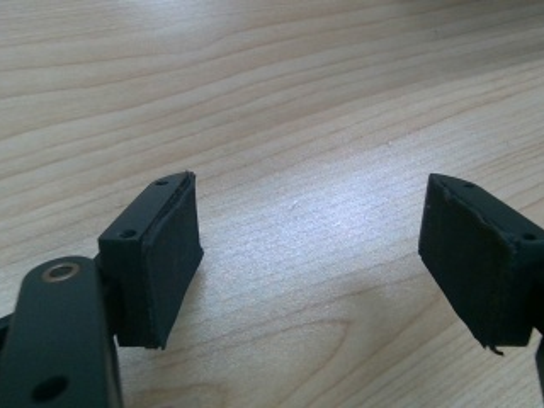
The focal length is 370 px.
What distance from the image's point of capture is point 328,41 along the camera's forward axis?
0.169 m

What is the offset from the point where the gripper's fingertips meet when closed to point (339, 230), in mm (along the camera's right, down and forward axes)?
(13, 13, 17)

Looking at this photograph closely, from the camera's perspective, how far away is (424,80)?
16.6cm

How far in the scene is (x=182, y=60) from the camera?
150mm

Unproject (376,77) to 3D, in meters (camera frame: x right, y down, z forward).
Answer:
(0.047, -0.056, 0.162)

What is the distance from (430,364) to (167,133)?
0.376 ft

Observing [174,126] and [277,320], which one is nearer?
[277,320]

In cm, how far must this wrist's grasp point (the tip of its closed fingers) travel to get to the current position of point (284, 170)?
2.6

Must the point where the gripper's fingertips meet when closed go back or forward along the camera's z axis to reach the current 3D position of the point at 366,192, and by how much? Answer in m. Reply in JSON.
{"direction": "forward", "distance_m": 0.025}

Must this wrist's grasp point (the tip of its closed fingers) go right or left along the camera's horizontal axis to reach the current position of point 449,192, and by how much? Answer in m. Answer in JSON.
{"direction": "right", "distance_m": 0.034}

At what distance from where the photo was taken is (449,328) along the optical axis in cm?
11.3

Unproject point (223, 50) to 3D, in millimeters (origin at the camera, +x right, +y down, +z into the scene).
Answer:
(-20, -65, 156)

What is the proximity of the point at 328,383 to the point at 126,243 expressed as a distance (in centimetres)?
6.9

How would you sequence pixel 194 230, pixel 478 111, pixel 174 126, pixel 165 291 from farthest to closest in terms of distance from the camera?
pixel 478 111, pixel 174 126, pixel 194 230, pixel 165 291

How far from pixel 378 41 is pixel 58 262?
16.3 centimetres

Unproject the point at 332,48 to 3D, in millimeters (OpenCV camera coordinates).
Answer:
(28, -71, 167)

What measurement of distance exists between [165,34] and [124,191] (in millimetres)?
75

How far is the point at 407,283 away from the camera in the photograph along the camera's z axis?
11.9 cm

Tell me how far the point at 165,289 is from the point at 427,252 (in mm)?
70

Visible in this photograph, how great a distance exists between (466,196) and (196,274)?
0.252 feet

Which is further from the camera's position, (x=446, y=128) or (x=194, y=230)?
(x=446, y=128)

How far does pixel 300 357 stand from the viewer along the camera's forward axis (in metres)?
0.104

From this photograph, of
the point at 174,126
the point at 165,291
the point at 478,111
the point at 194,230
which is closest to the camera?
the point at 165,291

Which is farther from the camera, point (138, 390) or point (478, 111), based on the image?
point (478, 111)

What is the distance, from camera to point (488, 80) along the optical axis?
6.79 inches

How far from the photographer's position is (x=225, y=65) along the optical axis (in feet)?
0.500

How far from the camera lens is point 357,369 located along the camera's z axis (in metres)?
0.104
